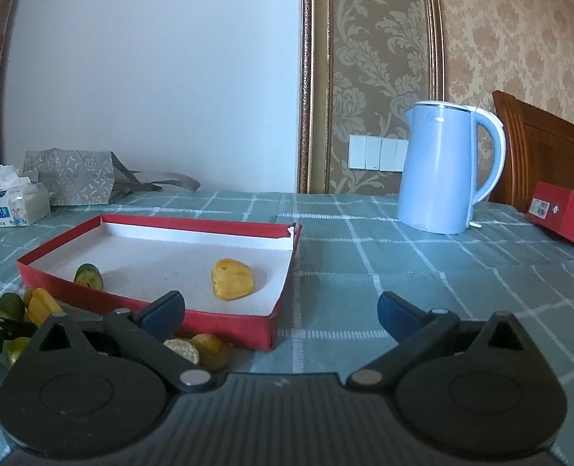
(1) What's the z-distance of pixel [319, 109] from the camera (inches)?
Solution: Roughly 27.4 inches.
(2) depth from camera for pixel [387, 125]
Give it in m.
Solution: Roughly 0.715 meters.
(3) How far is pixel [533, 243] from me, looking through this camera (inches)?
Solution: It's roughly 16.9 inches from the lens.
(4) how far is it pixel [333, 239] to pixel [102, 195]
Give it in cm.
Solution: I'd say 48.8 centimeters.
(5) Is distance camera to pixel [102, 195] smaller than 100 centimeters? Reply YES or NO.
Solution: YES
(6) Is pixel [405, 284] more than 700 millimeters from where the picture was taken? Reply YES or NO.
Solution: NO
